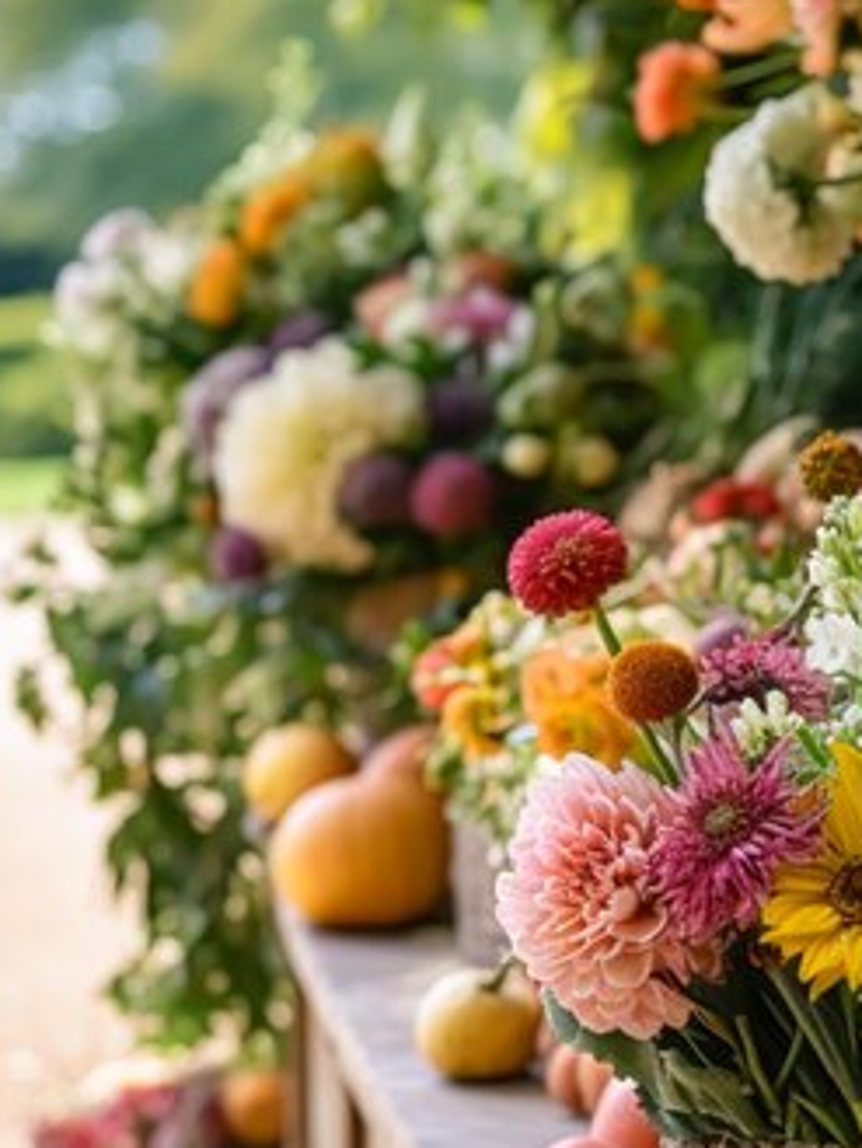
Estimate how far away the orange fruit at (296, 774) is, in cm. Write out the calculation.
Opposite edges: (247, 804), (341, 739)
Real size ≈ 11.6 cm
Size in pixels = √((341 - 247)² + (804 - 739)²) = 114 px
Focal length ≈ 3240 px
Depth = focal length · real size / size in pixels = 3240 · 11.6 / 114 = 329.7 cm
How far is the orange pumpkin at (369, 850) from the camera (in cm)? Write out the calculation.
Opposite edges: (268, 850), (449, 850)
Real size ≈ 16.8 cm
Size in pixels = 449 - 268 = 181 px
Depth = focal length · real size / size in pixels = 3240 · 16.8 / 181 = 300.7 cm
